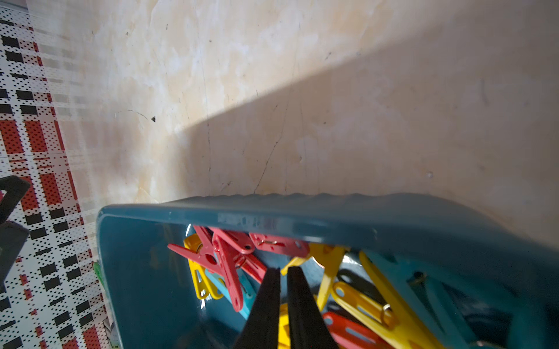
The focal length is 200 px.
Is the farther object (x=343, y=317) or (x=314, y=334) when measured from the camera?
(x=343, y=317)

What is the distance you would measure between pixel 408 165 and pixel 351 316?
8.4 cm

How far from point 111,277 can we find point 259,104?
0.166m

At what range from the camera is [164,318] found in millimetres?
174

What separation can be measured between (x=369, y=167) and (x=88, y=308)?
73.6 centimetres

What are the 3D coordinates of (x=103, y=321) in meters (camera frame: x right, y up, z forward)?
(-0.464, -0.365, 0.513)

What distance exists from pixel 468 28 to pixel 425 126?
0.110ft

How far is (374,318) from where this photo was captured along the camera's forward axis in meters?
0.097

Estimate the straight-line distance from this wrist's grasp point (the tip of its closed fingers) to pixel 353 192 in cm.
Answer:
5.6

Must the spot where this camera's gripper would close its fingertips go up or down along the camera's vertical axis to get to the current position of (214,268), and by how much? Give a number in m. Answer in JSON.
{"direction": "down", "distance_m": 0.020}

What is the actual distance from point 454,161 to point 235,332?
203 millimetres

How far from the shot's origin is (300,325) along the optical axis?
0.061 m

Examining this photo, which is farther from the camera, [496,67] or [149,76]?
[149,76]

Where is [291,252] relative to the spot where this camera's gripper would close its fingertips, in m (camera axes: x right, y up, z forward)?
(0.006, 0.009, 0.014)

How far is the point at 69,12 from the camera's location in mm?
295

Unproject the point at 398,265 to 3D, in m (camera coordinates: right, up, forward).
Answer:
(0.050, -0.037, 0.083)

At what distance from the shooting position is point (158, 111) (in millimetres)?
194

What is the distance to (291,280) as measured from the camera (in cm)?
8.2

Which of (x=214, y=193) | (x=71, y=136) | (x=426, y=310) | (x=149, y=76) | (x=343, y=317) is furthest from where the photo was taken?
(x=71, y=136)

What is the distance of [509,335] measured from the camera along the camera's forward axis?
0.245 ft

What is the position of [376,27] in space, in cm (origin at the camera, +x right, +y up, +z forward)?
(4.3, 6.0, 8.6)

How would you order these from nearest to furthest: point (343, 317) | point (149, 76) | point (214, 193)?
1. point (343, 317)
2. point (214, 193)
3. point (149, 76)

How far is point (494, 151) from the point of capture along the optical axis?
0.237ft

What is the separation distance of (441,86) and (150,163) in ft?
0.843

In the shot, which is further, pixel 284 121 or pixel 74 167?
pixel 74 167

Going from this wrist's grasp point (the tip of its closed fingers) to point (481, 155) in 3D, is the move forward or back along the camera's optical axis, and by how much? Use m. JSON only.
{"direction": "back", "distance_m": 0.021}

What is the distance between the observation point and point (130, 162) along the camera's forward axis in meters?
0.252
